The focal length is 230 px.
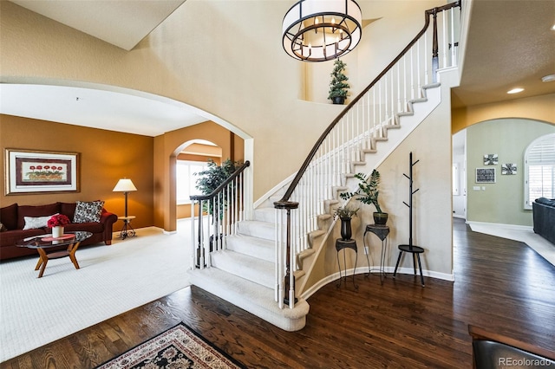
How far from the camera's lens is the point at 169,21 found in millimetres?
3002

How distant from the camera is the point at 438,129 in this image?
343 centimetres

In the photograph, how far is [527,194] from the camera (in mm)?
6504

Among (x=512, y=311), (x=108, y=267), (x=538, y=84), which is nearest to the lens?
(x=512, y=311)

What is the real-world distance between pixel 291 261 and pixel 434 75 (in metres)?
3.50

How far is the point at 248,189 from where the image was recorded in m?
3.93

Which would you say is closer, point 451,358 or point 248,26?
point 451,358

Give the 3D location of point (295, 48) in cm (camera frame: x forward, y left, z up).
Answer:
(289, -22, 168)

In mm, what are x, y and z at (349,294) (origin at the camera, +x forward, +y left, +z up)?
(2941, -899, -1389)

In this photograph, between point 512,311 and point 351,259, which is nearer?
point 512,311

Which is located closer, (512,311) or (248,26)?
(512,311)

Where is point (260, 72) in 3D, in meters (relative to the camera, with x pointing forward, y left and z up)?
(4.15, 0.30, 1.99)

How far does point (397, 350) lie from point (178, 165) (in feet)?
28.0

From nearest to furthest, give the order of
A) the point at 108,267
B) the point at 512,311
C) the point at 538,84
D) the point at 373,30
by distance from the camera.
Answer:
the point at 512,311 < the point at 538,84 < the point at 108,267 < the point at 373,30

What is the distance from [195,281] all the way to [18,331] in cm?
168

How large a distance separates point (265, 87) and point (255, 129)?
0.85 m

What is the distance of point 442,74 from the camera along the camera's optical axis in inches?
134

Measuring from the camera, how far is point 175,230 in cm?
670

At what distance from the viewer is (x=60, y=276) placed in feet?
11.9

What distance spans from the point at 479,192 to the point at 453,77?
224 inches

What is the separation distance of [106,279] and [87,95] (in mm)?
3060

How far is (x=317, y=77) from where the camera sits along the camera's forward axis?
526 centimetres

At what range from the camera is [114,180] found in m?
6.46
